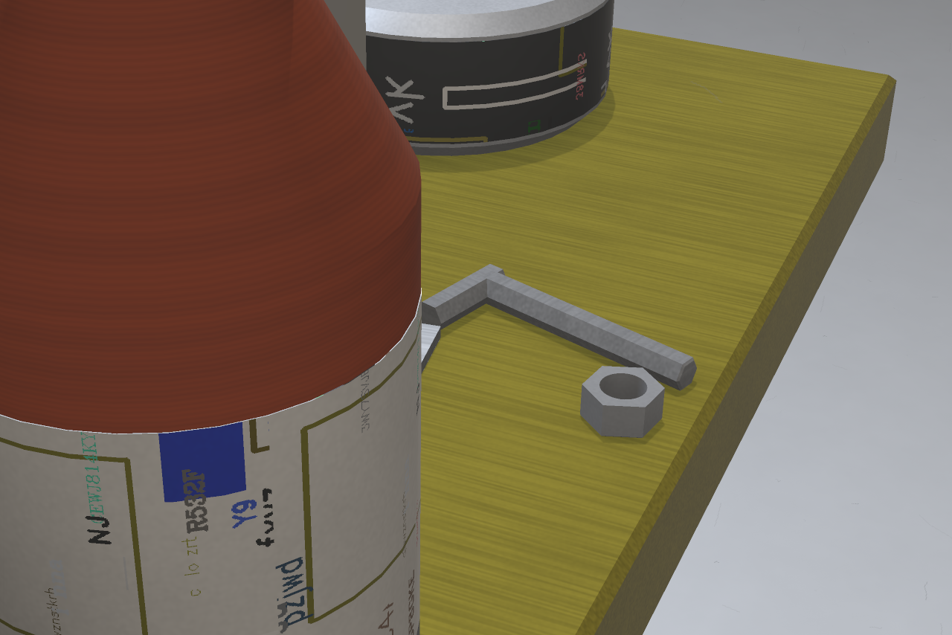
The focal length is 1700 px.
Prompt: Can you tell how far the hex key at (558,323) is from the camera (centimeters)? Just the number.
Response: 32.7

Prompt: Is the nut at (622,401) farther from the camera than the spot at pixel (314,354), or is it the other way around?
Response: nut at (622,401)

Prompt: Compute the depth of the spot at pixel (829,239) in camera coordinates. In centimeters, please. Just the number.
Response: 39.9

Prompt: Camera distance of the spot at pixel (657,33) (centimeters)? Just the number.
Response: 210.6

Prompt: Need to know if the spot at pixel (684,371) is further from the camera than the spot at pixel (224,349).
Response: Yes

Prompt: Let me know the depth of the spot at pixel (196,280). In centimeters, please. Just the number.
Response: 15.1

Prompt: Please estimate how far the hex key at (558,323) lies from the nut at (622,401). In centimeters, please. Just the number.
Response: 3.3

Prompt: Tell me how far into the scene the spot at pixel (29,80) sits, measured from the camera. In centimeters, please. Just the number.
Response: 15.0

